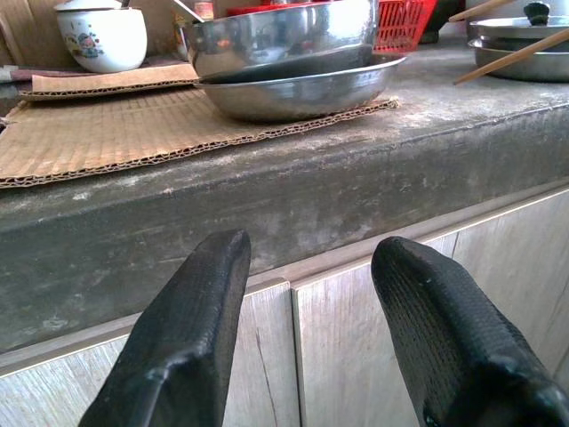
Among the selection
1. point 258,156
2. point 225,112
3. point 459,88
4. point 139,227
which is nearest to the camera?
point 139,227

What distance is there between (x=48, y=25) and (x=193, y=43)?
47.0 cm

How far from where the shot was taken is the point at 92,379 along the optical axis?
0.23m

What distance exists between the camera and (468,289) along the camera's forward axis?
0.07 m

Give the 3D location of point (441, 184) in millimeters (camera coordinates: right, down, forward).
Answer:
(115, -22, 266)

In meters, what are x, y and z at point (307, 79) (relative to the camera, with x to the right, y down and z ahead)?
(0.012, -0.078, 0.208)

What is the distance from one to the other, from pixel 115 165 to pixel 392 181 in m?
0.17

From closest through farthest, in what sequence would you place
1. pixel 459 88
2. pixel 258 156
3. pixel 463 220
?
1. pixel 258 156
2. pixel 463 220
3. pixel 459 88

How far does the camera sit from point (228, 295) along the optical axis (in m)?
0.07

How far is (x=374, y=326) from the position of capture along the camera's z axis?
313 mm

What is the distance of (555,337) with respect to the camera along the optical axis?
0.51m

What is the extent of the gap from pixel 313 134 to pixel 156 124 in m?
0.12

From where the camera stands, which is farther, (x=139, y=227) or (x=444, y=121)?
(x=444, y=121)

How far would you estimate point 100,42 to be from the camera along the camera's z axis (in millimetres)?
493

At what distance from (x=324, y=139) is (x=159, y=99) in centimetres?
20.1

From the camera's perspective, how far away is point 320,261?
25.4cm

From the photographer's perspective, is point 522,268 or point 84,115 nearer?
point 84,115

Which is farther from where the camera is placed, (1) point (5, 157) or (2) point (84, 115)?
(2) point (84, 115)

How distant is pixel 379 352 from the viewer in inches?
13.22

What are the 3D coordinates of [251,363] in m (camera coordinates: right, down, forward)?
(-0.027, 0.115, 0.278)

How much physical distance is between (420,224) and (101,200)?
0.22 m

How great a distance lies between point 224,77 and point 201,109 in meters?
0.08

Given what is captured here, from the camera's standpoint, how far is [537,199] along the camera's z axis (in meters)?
0.33
